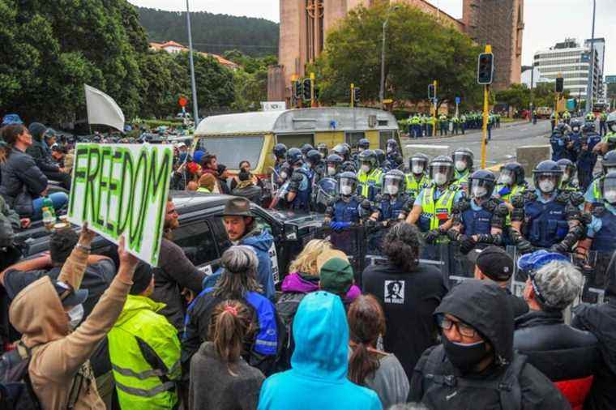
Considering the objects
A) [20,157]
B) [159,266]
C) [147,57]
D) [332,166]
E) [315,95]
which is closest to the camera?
[159,266]

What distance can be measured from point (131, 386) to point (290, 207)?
6.39 m

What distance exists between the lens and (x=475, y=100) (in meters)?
55.9

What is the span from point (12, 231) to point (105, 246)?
79 cm

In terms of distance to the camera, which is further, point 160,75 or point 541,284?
point 160,75

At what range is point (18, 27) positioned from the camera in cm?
2453

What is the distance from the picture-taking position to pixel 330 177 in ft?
32.0

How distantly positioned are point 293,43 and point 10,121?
234 feet

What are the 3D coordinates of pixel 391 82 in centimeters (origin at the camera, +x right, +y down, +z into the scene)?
(834, -1220, 5316)

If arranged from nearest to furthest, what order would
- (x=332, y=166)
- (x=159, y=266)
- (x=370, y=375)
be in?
(x=370, y=375) → (x=159, y=266) → (x=332, y=166)

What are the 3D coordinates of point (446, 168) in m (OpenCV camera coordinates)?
(1.85, -0.48, 7.15)

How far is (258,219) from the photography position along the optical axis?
6.38 metres

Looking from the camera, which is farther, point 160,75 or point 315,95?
point 160,75

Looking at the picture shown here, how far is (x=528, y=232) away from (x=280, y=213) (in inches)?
140

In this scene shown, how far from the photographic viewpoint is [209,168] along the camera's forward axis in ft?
31.5

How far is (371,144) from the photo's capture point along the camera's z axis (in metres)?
15.5

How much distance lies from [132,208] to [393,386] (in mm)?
1631

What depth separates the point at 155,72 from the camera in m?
48.5

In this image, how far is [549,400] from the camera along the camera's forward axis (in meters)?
2.22

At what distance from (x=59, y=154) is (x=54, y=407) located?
465 inches

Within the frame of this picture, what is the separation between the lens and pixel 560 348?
2748mm

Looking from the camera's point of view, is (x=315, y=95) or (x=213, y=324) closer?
(x=213, y=324)

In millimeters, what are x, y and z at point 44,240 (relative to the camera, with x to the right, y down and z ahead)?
(-2239, 299, 4539)
